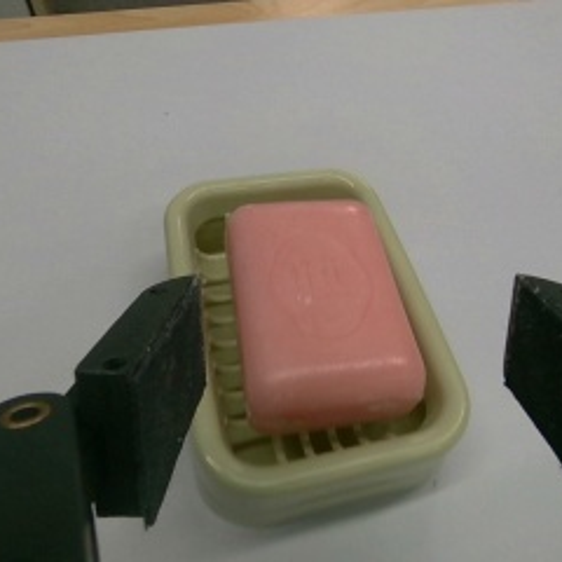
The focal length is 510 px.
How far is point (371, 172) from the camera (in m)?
0.26
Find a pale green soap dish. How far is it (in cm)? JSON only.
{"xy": [272, 478], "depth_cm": 13.6}
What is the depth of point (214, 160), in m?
0.26
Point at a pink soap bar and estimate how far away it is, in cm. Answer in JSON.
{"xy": [333, 371], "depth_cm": 14.6}
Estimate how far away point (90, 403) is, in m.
0.07
